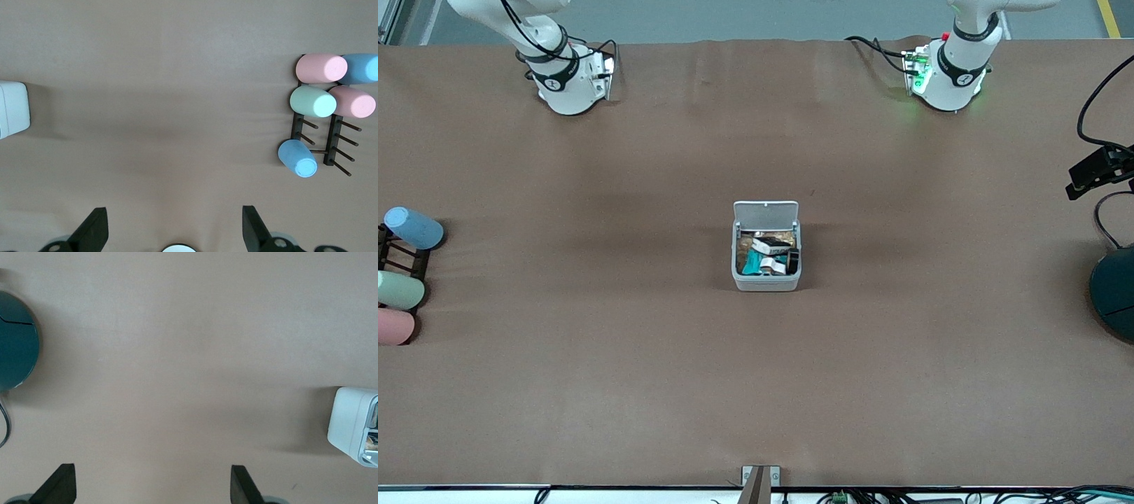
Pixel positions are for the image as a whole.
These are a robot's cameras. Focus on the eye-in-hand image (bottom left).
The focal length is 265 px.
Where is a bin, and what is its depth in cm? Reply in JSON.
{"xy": [348, 428], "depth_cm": 55.2}
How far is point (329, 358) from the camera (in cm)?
60.9
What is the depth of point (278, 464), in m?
0.651
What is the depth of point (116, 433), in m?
0.636
